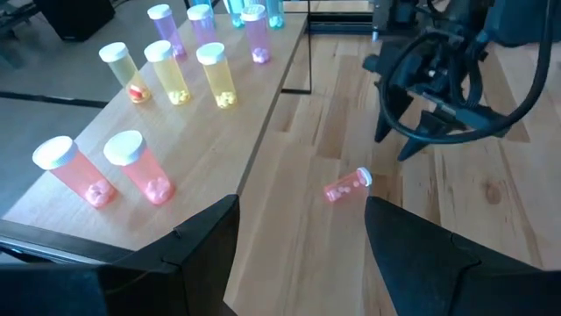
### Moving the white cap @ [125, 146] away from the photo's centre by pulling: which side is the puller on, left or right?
left

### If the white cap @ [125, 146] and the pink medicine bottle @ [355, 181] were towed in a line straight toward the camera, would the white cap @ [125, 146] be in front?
yes

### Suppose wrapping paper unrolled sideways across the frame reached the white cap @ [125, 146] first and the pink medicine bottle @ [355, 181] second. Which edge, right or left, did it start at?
left

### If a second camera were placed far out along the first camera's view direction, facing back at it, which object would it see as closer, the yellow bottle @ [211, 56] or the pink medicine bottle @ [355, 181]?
the pink medicine bottle

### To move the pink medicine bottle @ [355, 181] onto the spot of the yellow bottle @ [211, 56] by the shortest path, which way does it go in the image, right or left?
left

